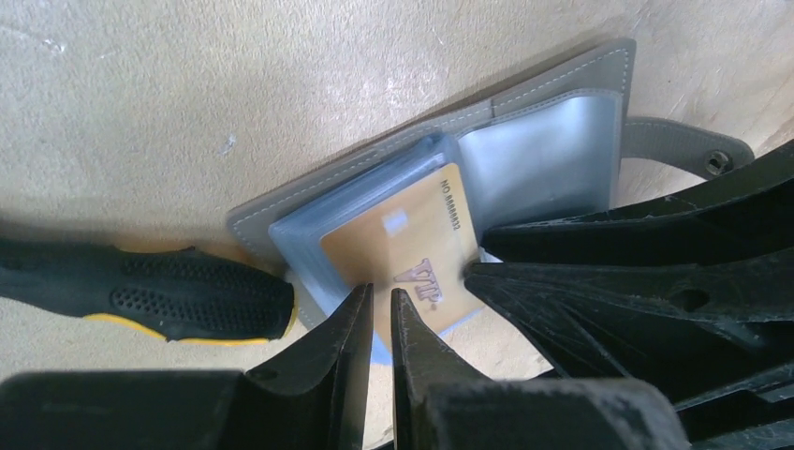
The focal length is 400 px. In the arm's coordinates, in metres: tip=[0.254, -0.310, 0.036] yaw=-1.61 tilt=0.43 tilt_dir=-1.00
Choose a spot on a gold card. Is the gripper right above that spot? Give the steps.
Gold card: at (404, 247)
Where the gripper would land: (361, 252)
Gap right in the picture ≈ 0.011 m
Gap up in the picture ≈ 0.014 m
Picture right, in the arm's axes = (cos(yaw), sin(yaw)) = (cos(-1.61), sin(-1.61)) = (-0.039, -0.999)
Picture up, in the arm's axes = (-sin(yaw), cos(yaw)) = (0.999, -0.039)
Move = gap right × picture right + gap up × picture up = 0.011 × (-0.039, -0.999) + 0.014 × (0.999, -0.039) = (0.014, -0.012) m
Goal = tip + move = (0.254, -0.310) + (0.014, -0.012) = (0.268, -0.322) m
Distance to move = √(0.014² + (-0.012)²) = 0.018 m
Lined up (within 0.02 m)? 0.018 < 0.02, so yes
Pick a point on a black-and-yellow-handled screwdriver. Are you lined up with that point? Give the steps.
Black-and-yellow-handled screwdriver: at (188, 295)
Where the gripper would land: (361, 252)
Gap right in the picture ≈ -0.060 m
Gap up in the picture ≈ 0.019 m (as if seen from straight overhead; perspective puts the point's pixel below the landing spot)
Picture right, in the arm's axes = (cos(yaw), sin(yaw)) = (cos(-1.61), sin(-1.61)) = (-0.039, -0.999)
Picture up, in the arm's axes = (-sin(yaw), cos(yaw)) = (0.999, -0.039)
Move = gap right × picture right + gap up × picture up = -0.060 × (-0.039, -0.999) + 0.019 × (0.999, -0.039) = (0.021, 0.059) m
Goal = tip + move = (0.254, -0.310) + (0.021, 0.059) = (0.275, -0.251) m
Distance to move = √(0.021² + 0.059²) = 0.063 m
Lined up (within 0.02 m)? 0.063 ≥ 0.02, so no
